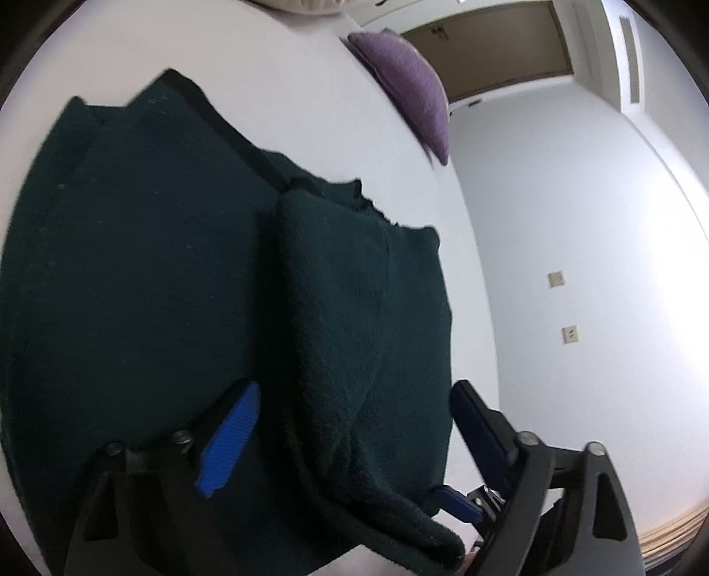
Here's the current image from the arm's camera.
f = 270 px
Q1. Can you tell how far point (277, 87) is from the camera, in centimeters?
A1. About 18.7 cm

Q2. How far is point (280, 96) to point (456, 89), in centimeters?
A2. About 294.1 cm

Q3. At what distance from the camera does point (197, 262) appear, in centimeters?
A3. About 11.0 cm

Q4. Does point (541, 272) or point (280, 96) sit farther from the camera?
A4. Point (541, 272)

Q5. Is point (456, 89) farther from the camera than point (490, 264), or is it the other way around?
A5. Point (456, 89)

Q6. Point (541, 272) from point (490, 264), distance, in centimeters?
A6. About 34.6 cm

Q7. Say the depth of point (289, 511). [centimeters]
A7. About 11.1 cm

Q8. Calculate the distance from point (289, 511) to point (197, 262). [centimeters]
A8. About 13.4 cm

